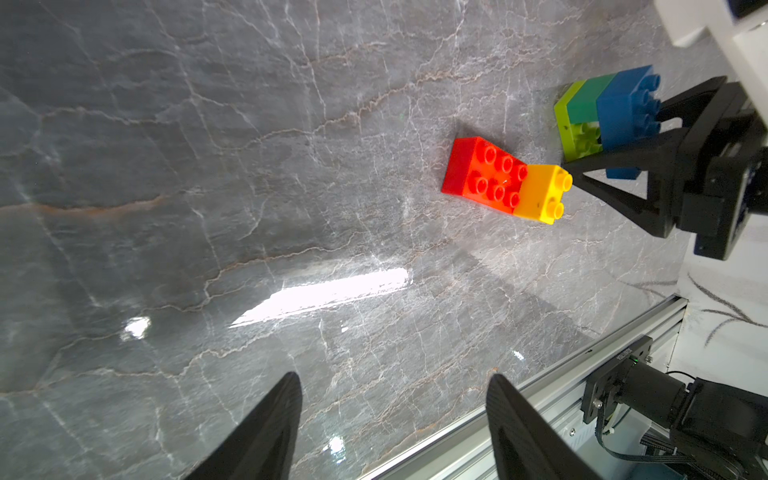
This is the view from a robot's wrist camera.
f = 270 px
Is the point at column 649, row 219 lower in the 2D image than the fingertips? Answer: no
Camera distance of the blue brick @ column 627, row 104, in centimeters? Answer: approximately 18 centimeters
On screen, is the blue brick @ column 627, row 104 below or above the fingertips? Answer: above
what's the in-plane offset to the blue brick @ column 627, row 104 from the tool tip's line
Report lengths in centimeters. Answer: 16 centimeters right and 8 centimeters up
